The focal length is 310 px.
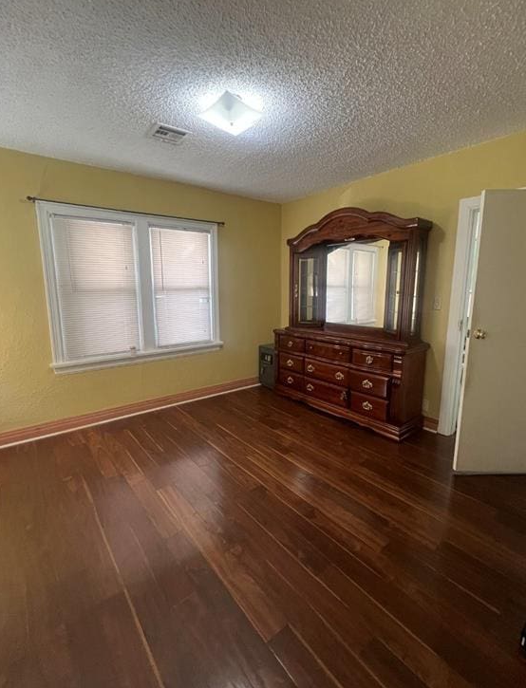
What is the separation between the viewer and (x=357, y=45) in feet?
4.50

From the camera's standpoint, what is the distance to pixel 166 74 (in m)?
1.54

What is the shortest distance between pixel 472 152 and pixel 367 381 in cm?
203

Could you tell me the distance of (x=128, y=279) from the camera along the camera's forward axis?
3082 millimetres

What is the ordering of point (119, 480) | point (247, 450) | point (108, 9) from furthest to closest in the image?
point (247, 450)
point (119, 480)
point (108, 9)

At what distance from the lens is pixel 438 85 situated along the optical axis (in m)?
1.65

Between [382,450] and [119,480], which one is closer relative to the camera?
[119,480]

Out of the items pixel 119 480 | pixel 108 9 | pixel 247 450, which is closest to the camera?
pixel 108 9

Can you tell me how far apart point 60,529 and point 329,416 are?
7.86 ft

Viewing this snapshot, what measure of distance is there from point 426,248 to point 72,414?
364cm

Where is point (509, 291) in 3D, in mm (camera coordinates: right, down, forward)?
(1624, -347, 2038)

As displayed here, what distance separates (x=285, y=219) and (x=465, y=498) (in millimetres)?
3568

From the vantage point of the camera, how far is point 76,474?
221 cm

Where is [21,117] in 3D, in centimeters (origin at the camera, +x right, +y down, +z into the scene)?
(-157, -147, 193)

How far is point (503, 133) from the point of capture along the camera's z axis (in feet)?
7.22

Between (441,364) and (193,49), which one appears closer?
(193,49)

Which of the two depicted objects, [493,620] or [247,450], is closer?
[493,620]

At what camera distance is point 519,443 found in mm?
2210

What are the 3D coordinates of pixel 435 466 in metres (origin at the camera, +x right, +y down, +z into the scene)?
(1.30, 0.92, 2.34)

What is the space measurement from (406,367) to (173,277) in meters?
2.53

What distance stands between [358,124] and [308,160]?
674 millimetres

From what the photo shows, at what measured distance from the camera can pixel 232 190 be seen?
3.50 meters

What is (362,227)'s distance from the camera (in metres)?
2.91
